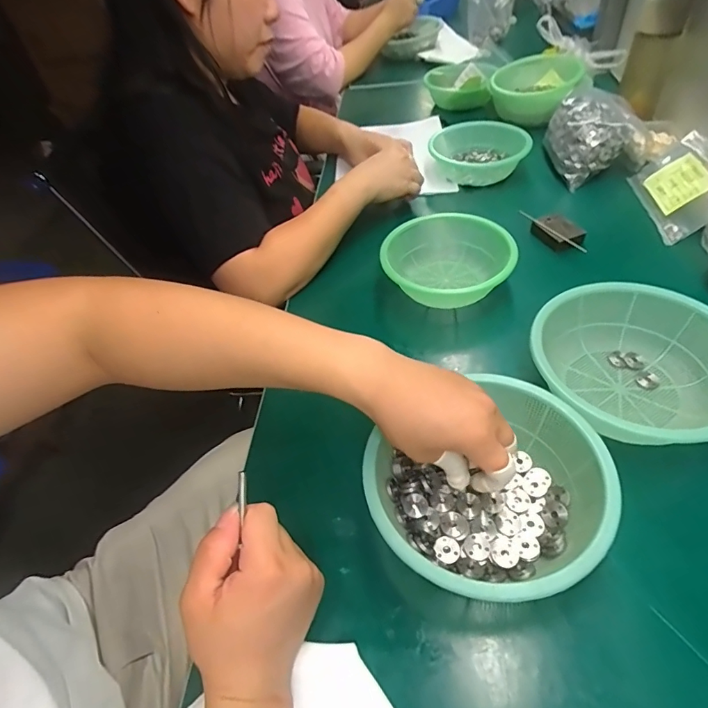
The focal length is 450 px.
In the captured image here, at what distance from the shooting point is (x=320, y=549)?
0.388 metres

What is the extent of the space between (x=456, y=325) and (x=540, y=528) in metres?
0.274

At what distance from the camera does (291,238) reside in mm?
612

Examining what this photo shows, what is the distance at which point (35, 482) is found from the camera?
1.930 feet

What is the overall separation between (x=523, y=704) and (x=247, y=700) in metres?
0.183

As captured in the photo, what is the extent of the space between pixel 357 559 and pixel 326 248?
0.419m

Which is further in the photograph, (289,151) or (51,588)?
(289,151)

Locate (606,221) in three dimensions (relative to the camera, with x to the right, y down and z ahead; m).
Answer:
(0.419, -0.220, 0.754)

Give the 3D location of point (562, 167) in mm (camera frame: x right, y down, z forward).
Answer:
(342, -306, 744)

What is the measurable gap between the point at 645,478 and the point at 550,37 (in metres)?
1.038

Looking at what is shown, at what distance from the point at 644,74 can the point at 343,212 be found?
1.968ft

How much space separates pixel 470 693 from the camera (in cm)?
31.1

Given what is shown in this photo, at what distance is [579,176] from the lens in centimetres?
72.3

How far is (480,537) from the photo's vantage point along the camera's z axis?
37.3 centimetres

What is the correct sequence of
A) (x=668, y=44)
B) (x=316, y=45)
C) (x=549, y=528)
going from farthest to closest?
(x=316, y=45) > (x=668, y=44) > (x=549, y=528)

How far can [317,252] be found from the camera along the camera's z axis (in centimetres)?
63.2

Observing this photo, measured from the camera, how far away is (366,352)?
0.359 metres

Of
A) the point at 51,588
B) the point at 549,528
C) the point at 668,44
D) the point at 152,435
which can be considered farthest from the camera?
the point at 668,44

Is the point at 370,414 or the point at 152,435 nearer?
the point at 370,414

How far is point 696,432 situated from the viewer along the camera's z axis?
0.361 m

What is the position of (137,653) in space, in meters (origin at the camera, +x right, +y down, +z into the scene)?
(-0.215, 0.297, 0.452)

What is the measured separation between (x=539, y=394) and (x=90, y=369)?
35.9 centimetres
